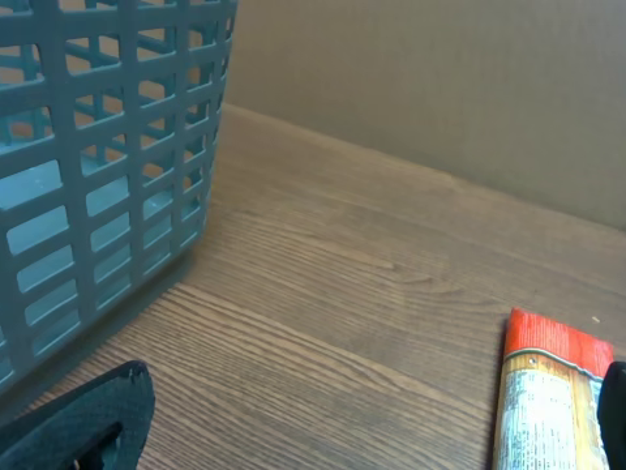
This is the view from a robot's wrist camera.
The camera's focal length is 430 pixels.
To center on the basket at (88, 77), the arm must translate left.
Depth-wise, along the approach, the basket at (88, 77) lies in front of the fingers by 0.11 meters.
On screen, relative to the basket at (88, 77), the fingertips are lower.
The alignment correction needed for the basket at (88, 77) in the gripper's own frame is 0.12 meters left and 0.05 meters up.
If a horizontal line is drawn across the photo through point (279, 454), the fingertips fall above it.
